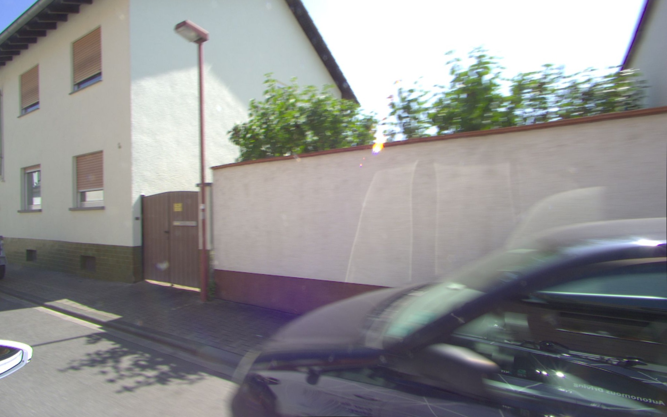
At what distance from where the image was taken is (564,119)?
3789 mm

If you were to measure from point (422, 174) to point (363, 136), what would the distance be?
5.90 feet

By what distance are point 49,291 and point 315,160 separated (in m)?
6.20

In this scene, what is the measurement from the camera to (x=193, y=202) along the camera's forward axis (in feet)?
21.0

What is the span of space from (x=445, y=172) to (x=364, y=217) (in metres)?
1.13

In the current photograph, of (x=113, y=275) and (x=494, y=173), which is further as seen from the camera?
(x=113, y=275)

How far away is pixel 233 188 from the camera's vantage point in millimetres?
5605

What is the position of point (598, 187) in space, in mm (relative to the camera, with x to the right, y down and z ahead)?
(2459, -248, 3167)

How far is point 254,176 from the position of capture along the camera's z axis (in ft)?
17.6

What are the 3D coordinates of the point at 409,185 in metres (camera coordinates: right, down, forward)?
(0.91, -0.34, 4.12)

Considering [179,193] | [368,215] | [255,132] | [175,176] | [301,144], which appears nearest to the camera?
[368,215]

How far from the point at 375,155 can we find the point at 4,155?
13.5 meters

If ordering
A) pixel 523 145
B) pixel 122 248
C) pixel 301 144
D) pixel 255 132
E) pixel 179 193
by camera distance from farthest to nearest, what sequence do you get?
pixel 122 248, pixel 179 193, pixel 255 132, pixel 301 144, pixel 523 145

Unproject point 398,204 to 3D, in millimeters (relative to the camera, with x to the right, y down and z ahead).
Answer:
(788, -117, 4175)

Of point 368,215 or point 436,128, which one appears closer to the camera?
point 436,128

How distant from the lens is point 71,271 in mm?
8700

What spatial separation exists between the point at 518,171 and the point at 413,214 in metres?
1.19

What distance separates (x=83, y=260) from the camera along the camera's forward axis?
8471mm

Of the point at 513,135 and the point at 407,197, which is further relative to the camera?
the point at 407,197

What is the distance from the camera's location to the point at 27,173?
10.7 meters

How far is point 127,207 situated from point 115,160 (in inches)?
44.2

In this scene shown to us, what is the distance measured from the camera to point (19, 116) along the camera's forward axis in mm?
10706

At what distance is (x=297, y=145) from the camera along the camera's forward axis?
5.43 m
